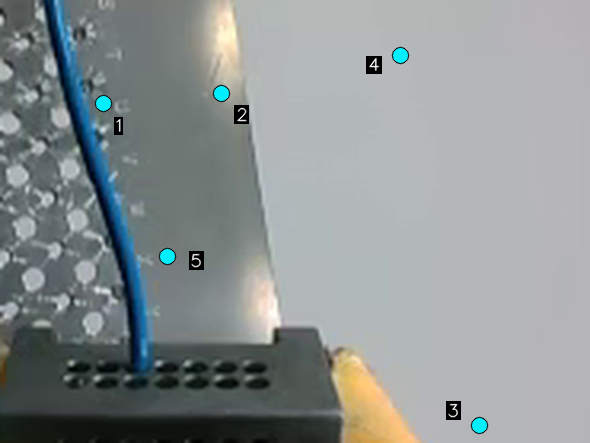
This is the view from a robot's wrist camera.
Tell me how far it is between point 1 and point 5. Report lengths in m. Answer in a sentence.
They're about 0.063 m apart.
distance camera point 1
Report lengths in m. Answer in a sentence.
The depth is 0.357 m.
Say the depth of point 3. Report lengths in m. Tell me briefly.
0.744 m, roughly.
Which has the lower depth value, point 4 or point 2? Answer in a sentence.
It's point 2.
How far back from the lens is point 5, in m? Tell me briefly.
About 0.361 m.
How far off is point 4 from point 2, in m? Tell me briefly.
Roughly 0.331 m.
